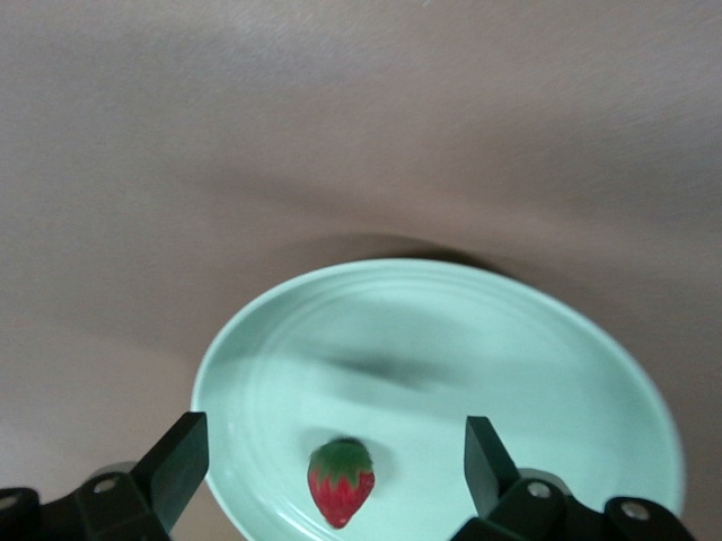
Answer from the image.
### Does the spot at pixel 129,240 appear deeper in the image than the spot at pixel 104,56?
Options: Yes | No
Yes

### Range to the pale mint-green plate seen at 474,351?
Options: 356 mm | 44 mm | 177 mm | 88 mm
177 mm

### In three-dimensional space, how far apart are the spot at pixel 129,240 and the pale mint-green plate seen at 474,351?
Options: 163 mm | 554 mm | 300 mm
163 mm

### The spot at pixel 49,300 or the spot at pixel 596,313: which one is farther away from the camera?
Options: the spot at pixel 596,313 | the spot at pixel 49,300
the spot at pixel 49,300

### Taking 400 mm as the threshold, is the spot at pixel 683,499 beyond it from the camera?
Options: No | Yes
No

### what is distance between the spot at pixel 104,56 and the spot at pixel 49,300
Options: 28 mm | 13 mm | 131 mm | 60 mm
131 mm

